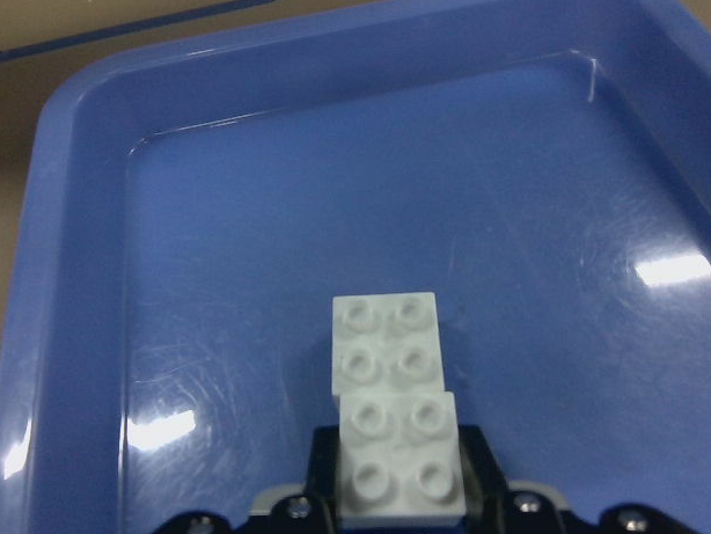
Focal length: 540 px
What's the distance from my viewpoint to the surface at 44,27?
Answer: 12.0 in.
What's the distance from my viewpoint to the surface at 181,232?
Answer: 8.4 in.
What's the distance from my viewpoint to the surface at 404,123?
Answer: 9.3 in.
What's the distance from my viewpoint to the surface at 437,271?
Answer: 7.6 in.
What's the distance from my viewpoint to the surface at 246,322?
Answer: 7.4 in.
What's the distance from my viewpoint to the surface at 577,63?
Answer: 9.7 in.
